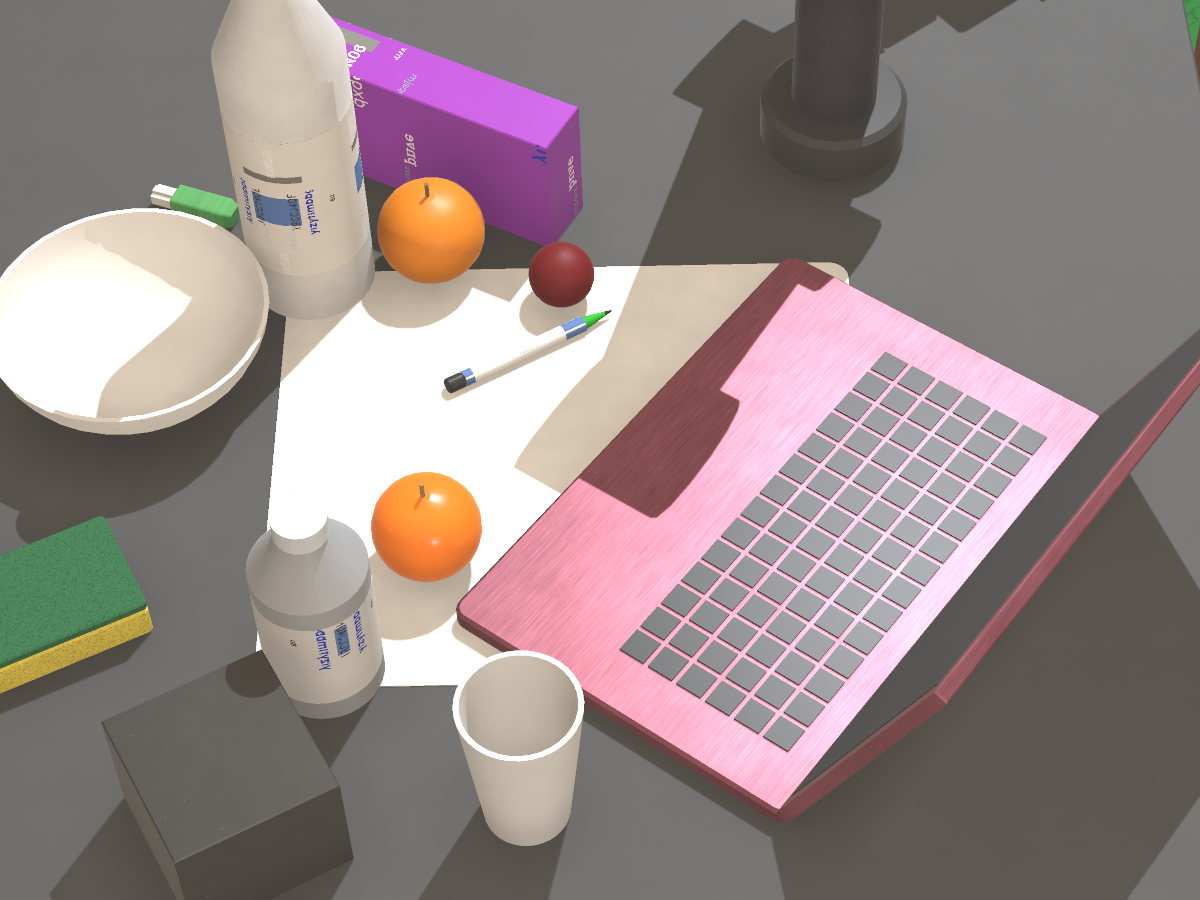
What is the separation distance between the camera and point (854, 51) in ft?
5.355

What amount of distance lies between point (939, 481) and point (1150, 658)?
0.157 m

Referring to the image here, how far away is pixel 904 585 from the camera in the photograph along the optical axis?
148.3cm

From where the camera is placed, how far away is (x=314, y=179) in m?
1.543

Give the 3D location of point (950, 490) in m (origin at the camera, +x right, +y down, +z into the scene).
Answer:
(0.199, 0.023, 1.523)

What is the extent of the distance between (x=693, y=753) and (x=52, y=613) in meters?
0.359

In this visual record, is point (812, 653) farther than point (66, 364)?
No

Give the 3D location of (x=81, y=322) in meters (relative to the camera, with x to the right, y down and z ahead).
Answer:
(-0.314, -0.077, 1.627)

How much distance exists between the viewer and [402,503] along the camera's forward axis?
4.833ft

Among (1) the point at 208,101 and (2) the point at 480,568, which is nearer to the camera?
(2) the point at 480,568

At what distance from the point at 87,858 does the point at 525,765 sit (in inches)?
9.91

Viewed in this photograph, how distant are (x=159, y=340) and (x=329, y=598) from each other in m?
0.310

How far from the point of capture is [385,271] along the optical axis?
65.21 inches

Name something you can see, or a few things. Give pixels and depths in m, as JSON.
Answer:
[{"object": "bowl", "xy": [130, 320], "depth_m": 1.632}, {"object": "cup", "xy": [521, 723], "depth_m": 1.396}]

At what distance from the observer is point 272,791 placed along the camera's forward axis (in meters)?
1.339

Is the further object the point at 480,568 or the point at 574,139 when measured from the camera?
the point at 574,139

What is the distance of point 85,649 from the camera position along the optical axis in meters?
1.474

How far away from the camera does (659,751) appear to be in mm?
1436
